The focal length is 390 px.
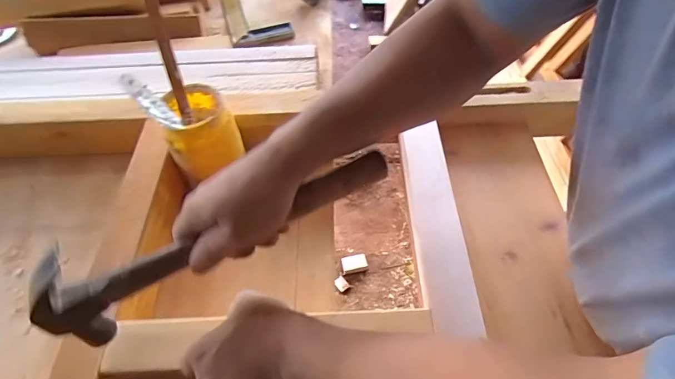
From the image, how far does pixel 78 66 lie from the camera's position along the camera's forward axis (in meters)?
0.690

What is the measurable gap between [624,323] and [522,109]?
14.27 inches

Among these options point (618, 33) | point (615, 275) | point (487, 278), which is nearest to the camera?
point (618, 33)

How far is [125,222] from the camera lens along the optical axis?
19.41 inches

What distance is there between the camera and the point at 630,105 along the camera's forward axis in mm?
268

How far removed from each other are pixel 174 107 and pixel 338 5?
1967mm

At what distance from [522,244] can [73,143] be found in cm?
67.1

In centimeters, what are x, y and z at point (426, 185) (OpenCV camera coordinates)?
(11.3, -0.5, 49.8)

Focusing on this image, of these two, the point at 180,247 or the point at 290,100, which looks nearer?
the point at 180,247

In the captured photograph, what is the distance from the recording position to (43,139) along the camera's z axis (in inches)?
23.74

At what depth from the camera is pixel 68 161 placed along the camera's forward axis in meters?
0.620

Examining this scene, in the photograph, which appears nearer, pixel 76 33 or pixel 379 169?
pixel 379 169

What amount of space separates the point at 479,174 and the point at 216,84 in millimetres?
444

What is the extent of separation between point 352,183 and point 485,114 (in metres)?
0.308

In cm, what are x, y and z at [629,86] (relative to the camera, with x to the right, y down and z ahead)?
(19.5, -6.9, 26.2)

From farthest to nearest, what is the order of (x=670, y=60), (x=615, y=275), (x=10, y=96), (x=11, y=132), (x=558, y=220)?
(x=10, y=96) → (x=11, y=132) → (x=558, y=220) → (x=615, y=275) → (x=670, y=60)

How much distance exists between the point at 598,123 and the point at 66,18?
0.856m

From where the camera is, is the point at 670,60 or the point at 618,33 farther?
the point at 618,33

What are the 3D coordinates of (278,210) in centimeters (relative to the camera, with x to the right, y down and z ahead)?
(-5.1, 1.8, 34.0)

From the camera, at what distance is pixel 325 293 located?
51.9cm

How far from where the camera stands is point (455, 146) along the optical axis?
575mm

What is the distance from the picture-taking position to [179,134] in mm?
472

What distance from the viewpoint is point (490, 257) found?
479 millimetres
